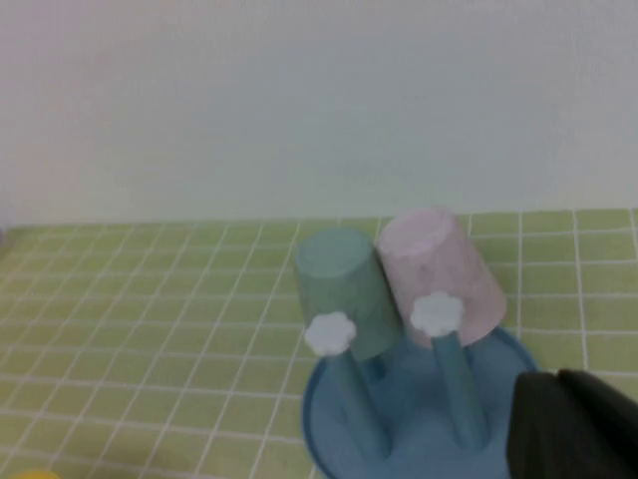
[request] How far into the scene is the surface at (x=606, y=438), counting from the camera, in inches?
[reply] 3.5 inches
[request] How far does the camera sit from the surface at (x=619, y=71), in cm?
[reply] 48.8 centimetres
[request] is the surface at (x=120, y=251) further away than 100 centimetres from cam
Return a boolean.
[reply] False
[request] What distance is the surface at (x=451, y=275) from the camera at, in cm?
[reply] 39.6 centimetres
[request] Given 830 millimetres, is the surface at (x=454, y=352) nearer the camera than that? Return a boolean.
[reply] True
